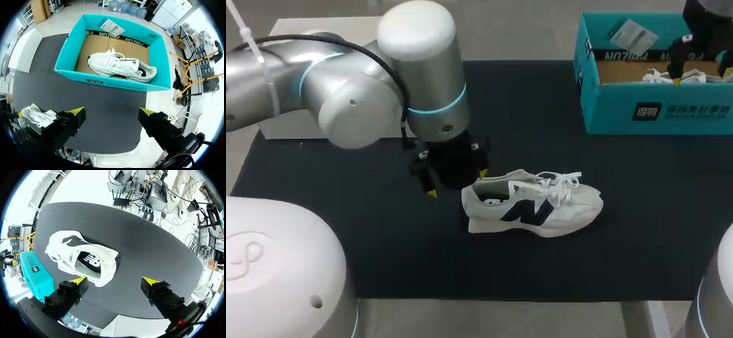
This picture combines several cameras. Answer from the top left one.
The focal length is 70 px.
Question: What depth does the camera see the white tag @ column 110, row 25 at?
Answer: 0.282 meters

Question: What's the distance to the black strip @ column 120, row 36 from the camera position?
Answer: 0.353 meters

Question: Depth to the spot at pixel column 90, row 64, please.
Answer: 0.292 meters

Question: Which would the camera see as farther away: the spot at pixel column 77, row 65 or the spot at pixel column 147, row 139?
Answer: the spot at pixel column 147, row 139

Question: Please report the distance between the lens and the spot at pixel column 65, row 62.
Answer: 0.213 meters

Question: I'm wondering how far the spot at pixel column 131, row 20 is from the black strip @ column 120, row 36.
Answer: 1.926 meters

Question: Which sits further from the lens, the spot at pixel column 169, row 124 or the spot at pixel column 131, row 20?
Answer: the spot at pixel column 131, row 20

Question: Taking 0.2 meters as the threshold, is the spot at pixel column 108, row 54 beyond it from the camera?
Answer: yes

